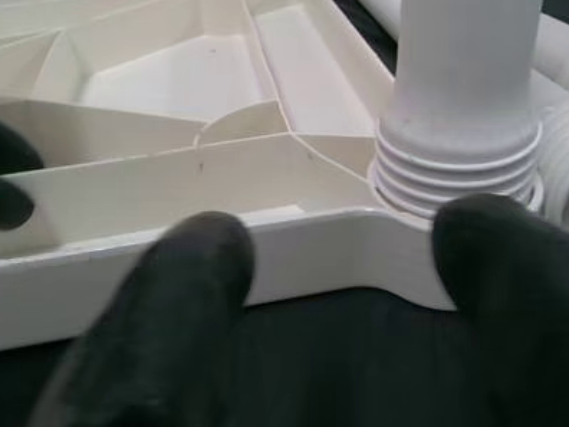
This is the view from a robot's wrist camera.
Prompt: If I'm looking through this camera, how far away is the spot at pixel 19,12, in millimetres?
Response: That's 419 mm.

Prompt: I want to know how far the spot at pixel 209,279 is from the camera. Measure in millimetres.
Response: It's 73 mm away.

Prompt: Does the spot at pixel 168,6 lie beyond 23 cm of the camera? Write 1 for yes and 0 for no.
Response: 1

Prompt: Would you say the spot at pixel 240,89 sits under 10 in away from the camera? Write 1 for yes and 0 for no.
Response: 0

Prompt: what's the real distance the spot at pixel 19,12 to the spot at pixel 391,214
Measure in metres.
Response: Somewhere around 0.358 m.

